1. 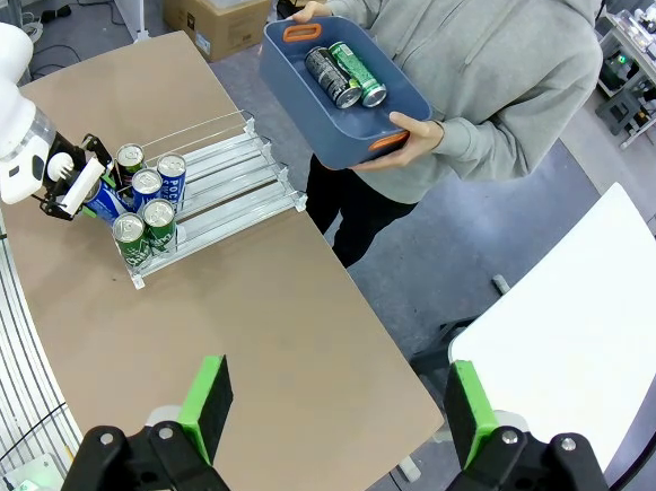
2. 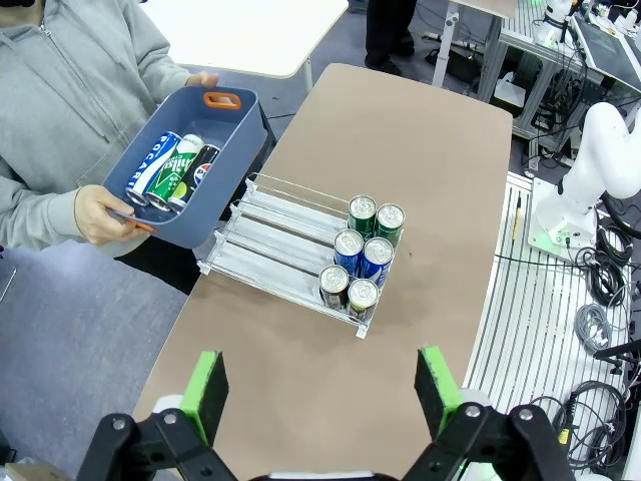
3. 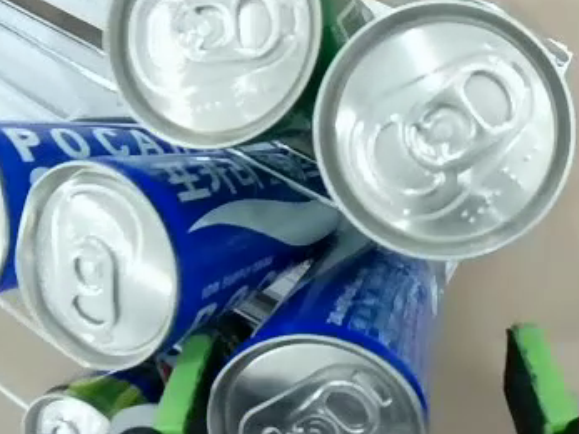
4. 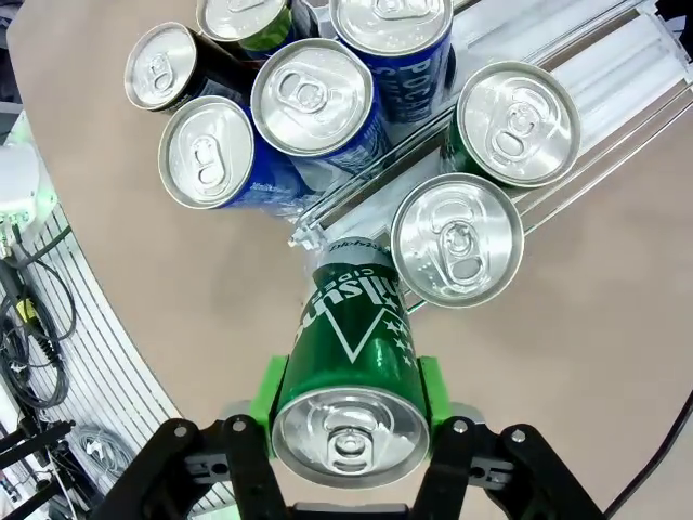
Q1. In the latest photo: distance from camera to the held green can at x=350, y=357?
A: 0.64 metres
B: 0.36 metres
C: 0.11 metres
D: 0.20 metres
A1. C

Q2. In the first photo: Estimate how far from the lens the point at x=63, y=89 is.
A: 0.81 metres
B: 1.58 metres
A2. A

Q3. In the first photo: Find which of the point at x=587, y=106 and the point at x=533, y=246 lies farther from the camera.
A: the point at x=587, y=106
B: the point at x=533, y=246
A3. A

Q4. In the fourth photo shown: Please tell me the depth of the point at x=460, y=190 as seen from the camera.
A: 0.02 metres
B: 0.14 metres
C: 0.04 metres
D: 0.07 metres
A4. B

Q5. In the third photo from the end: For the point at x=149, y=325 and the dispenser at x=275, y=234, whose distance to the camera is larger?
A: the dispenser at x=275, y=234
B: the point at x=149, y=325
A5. B

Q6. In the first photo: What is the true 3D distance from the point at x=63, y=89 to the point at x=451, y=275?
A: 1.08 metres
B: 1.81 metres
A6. B

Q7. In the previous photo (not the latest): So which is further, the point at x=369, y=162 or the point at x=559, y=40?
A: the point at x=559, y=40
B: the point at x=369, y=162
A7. A

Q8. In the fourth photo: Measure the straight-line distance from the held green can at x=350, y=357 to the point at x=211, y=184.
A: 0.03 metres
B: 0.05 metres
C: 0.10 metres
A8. C

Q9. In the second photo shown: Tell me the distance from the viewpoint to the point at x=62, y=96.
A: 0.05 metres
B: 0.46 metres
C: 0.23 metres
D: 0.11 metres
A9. B

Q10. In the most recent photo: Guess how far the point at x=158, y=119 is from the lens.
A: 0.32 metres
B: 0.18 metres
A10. A

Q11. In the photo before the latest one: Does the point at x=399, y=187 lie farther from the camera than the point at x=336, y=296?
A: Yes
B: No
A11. B

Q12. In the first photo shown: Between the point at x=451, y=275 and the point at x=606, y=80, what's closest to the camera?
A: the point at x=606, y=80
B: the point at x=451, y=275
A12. B

